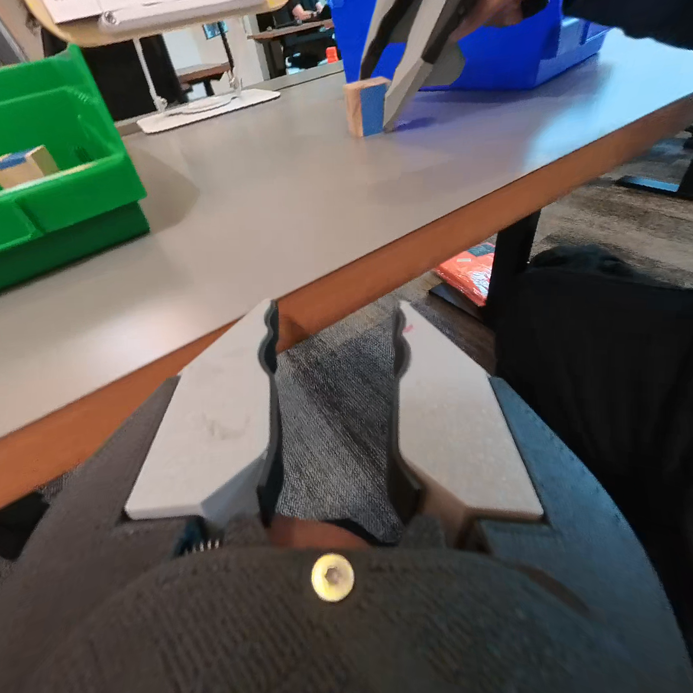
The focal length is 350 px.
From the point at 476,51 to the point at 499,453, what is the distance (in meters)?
0.439

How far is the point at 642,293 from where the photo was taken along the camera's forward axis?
1.038 ft

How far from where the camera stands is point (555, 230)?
1.534 metres

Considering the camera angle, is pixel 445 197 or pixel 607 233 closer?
pixel 445 197

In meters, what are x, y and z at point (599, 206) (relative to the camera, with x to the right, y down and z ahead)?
(1.168, -0.654, 1.629)

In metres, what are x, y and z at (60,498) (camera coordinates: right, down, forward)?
(-0.052, 0.027, 0.063)

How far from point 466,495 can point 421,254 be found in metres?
0.159

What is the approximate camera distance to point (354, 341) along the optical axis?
4.030 ft

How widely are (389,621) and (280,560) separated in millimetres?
17

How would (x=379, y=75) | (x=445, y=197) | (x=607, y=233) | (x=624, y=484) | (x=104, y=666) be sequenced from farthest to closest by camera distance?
(x=607, y=233), (x=379, y=75), (x=624, y=484), (x=445, y=197), (x=104, y=666)

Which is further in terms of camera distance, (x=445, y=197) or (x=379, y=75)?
(x=379, y=75)

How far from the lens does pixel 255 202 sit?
0.826 feet

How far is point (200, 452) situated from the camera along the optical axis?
7.2 centimetres

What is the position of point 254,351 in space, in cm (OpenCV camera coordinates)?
(-2.7, 0.1, 10.0)

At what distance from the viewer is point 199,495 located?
0.064 meters

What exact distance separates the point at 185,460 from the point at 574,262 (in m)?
1.074

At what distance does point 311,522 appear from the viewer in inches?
4.39

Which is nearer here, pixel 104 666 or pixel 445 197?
pixel 104 666

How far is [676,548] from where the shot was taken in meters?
0.231

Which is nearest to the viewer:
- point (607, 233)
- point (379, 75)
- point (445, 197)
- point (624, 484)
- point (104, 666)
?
point (104, 666)

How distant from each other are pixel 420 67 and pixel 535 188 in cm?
13.4

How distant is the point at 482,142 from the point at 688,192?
6.318 feet

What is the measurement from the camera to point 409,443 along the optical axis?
0.076 meters
